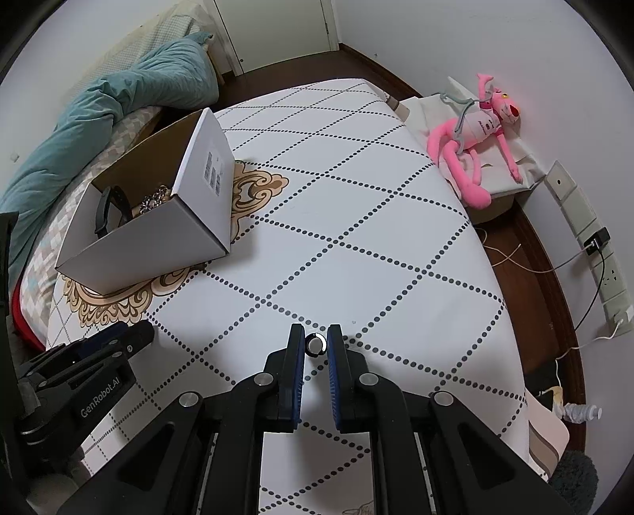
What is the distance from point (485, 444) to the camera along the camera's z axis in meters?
0.042

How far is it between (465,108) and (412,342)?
2.207ft

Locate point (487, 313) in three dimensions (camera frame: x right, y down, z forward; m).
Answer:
(0.110, 0.028, 0.125)

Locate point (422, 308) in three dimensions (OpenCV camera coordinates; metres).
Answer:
(0.065, 0.024, 0.138)

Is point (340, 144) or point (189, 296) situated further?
point (340, 144)

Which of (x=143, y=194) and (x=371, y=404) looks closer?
(x=371, y=404)

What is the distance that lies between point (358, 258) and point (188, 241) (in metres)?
0.117

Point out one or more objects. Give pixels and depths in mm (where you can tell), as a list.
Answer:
- table (376, 246): 161 mm
- silver ring (315, 345)
- pink plush toy (471, 139): 476 mm

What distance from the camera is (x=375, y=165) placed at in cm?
19.2

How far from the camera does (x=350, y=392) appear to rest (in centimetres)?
7.6

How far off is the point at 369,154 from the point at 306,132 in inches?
3.11

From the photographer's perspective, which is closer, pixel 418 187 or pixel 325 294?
pixel 325 294

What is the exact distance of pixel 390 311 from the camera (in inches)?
5.55

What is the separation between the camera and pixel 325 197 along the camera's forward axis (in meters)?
0.186

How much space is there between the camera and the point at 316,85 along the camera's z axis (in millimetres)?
285

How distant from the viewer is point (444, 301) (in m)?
0.136

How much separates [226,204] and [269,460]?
0.191m

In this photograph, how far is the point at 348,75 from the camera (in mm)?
1179
